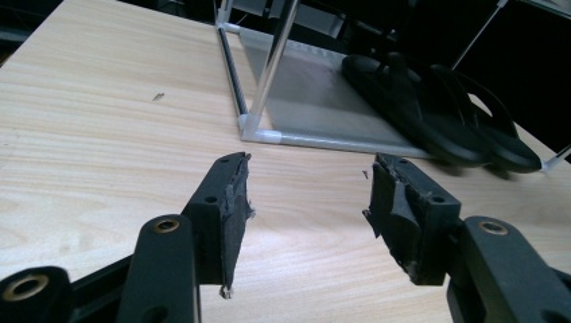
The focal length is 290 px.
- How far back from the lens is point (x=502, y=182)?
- Close to 37.3cm.
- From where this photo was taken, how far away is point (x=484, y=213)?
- Point (x=484, y=213) sits about 30.2cm away.
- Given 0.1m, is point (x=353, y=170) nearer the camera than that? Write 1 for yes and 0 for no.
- 0
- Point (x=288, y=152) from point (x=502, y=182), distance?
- Around 30.0cm.
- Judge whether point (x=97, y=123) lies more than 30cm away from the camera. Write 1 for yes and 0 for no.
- 0
